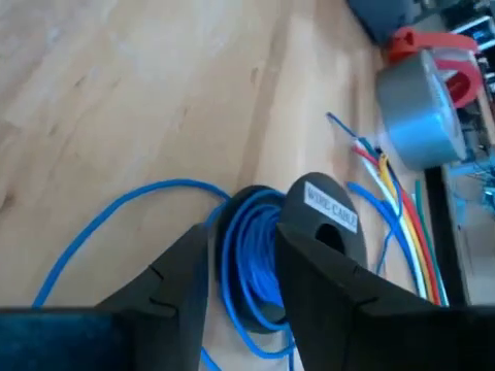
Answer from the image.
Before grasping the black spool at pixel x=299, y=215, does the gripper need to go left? nope
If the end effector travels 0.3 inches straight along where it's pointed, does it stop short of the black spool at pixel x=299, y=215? yep
